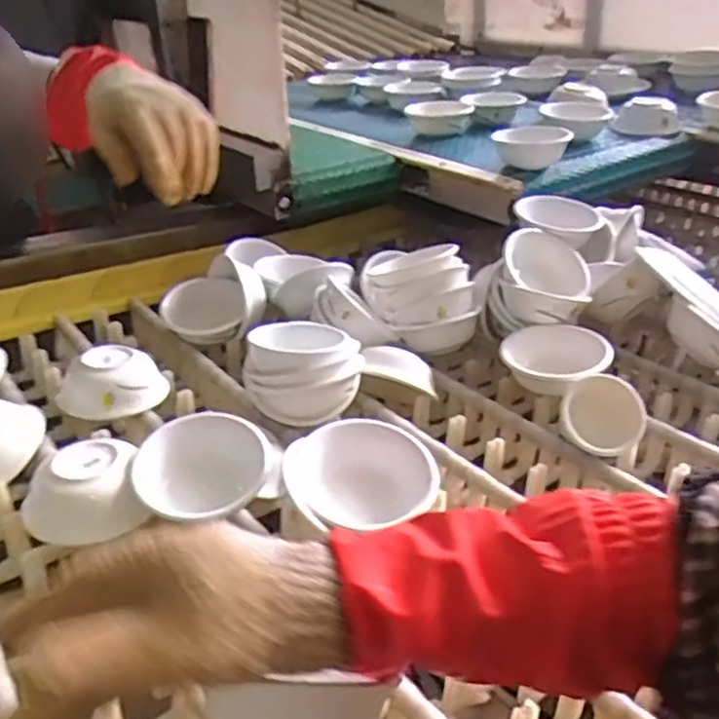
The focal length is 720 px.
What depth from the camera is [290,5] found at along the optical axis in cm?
216.5

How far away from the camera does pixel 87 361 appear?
741 mm

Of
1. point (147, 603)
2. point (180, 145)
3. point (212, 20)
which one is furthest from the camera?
point (212, 20)

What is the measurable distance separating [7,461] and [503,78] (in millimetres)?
1136

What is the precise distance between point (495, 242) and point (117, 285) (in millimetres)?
585

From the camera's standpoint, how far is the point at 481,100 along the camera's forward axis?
47.58 inches

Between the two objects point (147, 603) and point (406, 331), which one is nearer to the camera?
point (147, 603)

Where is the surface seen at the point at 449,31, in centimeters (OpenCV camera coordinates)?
(25.7, -93.4, 204.2)

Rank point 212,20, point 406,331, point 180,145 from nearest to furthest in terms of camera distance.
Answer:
point 180,145 → point 406,331 → point 212,20

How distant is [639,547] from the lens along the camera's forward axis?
347 mm

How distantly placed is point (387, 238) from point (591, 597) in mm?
935

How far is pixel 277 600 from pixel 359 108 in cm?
122.2

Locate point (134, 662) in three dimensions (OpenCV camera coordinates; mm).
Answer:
(-96, 130, 307)

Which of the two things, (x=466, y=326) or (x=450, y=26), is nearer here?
(x=466, y=326)

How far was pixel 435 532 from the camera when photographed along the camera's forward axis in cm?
37.4

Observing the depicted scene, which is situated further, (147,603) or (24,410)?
(24,410)

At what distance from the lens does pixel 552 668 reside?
1.165ft

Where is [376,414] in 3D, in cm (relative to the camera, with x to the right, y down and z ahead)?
(1.8, 5.8, 75.7)

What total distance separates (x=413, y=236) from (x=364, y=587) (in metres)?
0.926

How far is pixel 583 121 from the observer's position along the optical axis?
3.542 feet

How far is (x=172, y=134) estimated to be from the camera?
65.2 centimetres

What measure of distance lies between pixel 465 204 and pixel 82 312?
1.827 ft

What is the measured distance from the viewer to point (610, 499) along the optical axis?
387 mm
